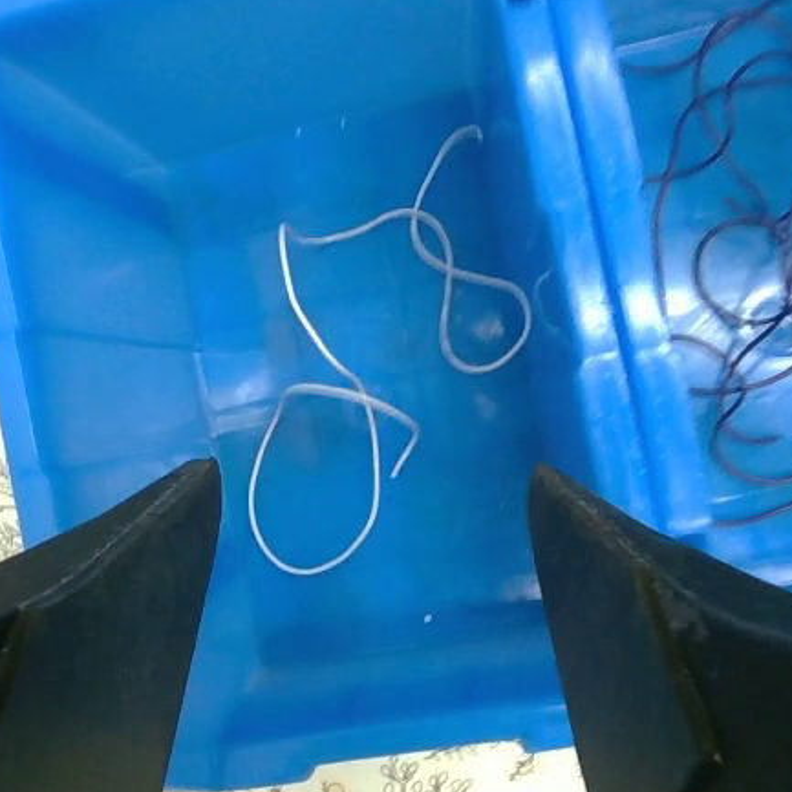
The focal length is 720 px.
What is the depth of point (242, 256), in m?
0.281
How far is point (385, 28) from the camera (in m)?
0.212
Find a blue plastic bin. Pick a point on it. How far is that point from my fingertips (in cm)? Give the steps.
Where the fingertips would meet: at (374, 481), depth ≈ 14.9 cm
Blue plastic bin: at (158, 105), depth ≈ 23.2 cm
Ahead = object depth - fingertip depth = 23.2 - 14.9 = 8.3 cm
Right of the fingertips ≈ -7.1 cm
Down from the fingertips ≈ -11.2 cm
Straight-line distance = √(ahead² + right² + down²) = √(8.3² + (-7.1)² + (-11.2)²) = 15.6 cm
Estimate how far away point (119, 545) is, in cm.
9.6
